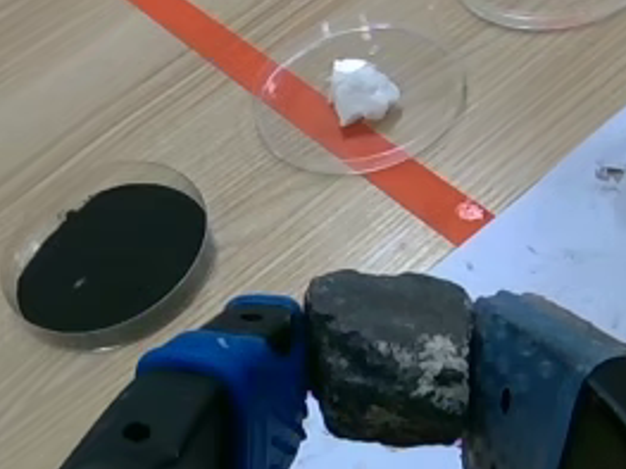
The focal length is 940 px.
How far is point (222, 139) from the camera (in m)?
0.402
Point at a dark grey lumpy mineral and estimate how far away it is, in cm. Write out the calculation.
Position in the image: (391, 355)
Opposite edges: (308, 358), (470, 358)
Apparent size = 470 − 308 = 162 px
Actual size ≈ 2.4 cm
Depth = focal length × actual size ÷ apparent size = 940 × 2.4 ÷ 162 = 13.9 cm
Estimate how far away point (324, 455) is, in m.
0.307
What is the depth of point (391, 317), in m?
0.140
